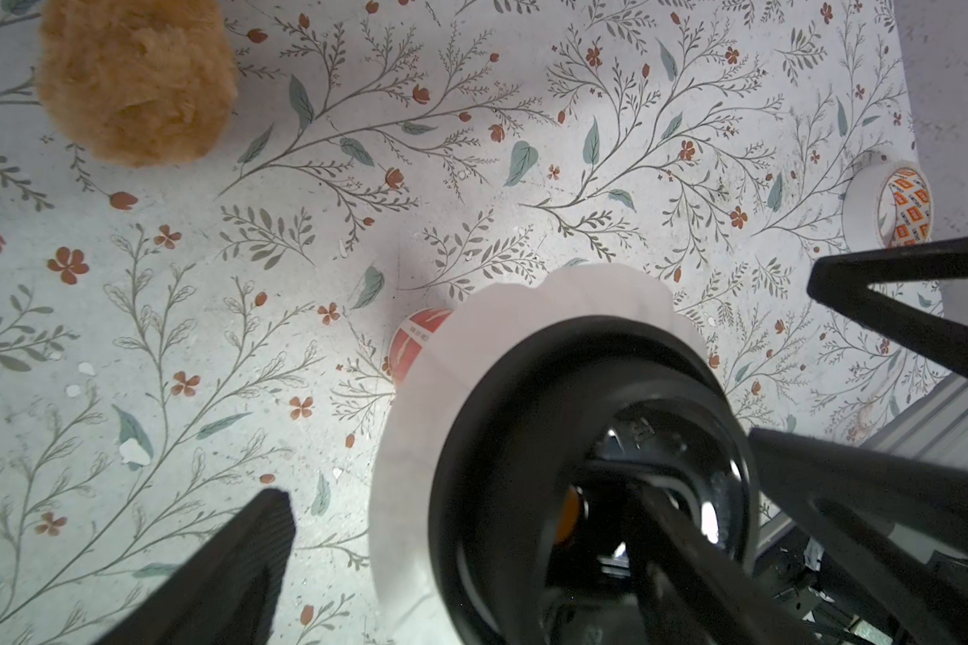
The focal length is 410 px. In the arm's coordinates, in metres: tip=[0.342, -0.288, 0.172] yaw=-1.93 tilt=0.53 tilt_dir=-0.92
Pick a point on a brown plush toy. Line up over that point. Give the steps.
Brown plush toy: pixel (138, 57)
Going straight down, the gripper lands at: (389, 360)
Offset right in the picture ≈ -0.101 m
Offset up in the picture ≈ 0.130 m
Picture right, in the arm's axes = (cos(yaw), sin(yaw)) = (cos(-1.93), sin(-1.93)) = (-0.352, -0.936)
Picture up, in the arm's axes = (-sin(yaw), cos(yaw)) = (0.936, -0.352)
Move = offset right * picture right + offset up * picture up = -0.101 * (-0.352, -0.936) + 0.130 * (0.936, -0.352) = (0.157, 0.049) m
New position = tip + move = (0.342, -0.288) + (0.157, 0.049) = (0.499, -0.239) m
Distance to move = sqrt(0.157^2 + 0.049^2) = 0.164 m
Lined up before moving (within 0.02 m)? 0.164 >= 0.02, so no
